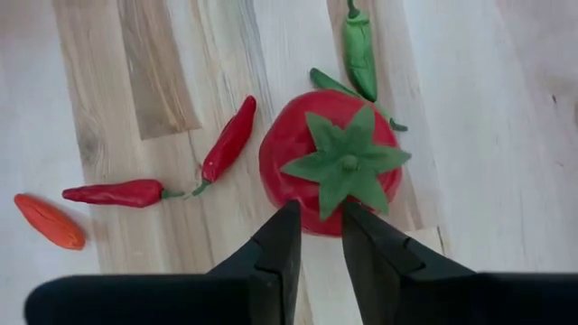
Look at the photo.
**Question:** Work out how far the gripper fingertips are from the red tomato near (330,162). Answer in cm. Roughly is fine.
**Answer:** 2 cm

